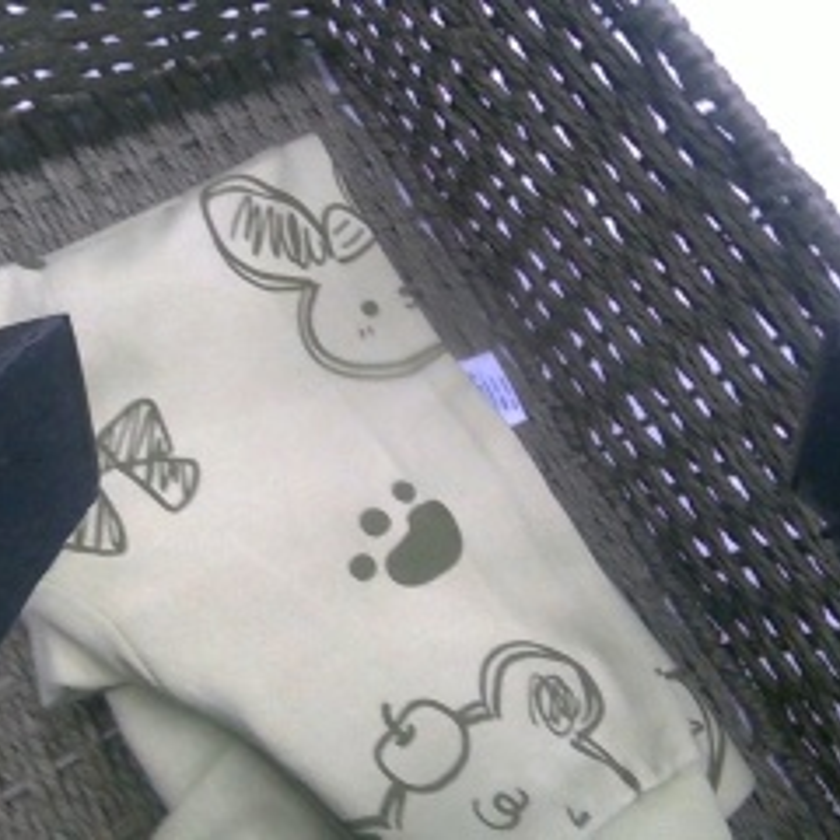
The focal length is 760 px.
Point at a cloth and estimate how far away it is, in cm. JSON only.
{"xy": [327, 575], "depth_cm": 18.7}
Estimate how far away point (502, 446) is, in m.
0.204
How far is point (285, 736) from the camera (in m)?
0.156
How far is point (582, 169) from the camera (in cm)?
19.3
